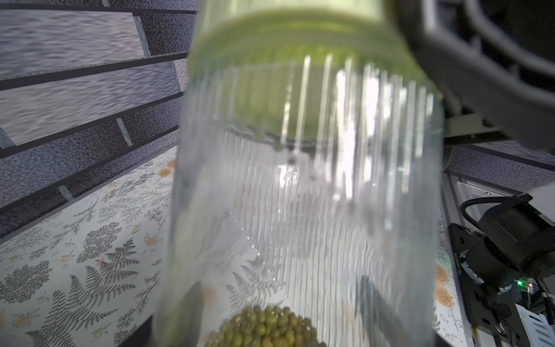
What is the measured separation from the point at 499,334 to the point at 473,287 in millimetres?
62

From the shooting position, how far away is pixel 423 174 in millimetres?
61

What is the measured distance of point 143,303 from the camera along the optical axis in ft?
0.916

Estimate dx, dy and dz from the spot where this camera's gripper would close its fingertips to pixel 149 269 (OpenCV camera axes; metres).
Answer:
(-0.213, 0.096, 0.219)

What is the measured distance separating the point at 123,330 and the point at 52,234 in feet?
0.766

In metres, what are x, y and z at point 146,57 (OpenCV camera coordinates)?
(-0.329, -0.265, 0.479)

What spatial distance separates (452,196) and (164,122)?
82.2cm

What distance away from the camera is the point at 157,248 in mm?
340

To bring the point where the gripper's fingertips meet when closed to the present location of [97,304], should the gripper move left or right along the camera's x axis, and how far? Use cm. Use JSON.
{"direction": "left", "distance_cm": 25.8}

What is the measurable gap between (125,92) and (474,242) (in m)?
0.827

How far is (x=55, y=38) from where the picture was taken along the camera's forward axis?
34.1 centimetres

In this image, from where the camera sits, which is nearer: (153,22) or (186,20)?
(153,22)

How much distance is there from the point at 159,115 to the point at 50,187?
27.0 centimetres

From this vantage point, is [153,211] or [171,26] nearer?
[153,211]

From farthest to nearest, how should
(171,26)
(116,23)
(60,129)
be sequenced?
(171,26) → (116,23) → (60,129)

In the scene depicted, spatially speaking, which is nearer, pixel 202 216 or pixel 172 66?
pixel 202 216

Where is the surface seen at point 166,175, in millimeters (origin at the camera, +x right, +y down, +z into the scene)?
(-279, 7, 478)

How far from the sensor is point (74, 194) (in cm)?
42.9

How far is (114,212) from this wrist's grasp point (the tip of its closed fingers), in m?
0.442

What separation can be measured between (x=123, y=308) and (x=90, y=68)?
426 millimetres

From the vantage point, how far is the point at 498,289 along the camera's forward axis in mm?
322

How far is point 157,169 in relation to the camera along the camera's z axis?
49.2cm

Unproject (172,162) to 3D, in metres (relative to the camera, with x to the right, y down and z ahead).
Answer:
(-0.287, -0.025, 0.518)

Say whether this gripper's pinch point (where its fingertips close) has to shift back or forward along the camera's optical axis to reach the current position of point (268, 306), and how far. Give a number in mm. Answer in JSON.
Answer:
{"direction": "back", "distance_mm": 41}

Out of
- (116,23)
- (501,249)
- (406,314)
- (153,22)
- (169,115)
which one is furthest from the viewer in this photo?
(169,115)

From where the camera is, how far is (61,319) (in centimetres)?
25.8

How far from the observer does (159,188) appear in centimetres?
44.4
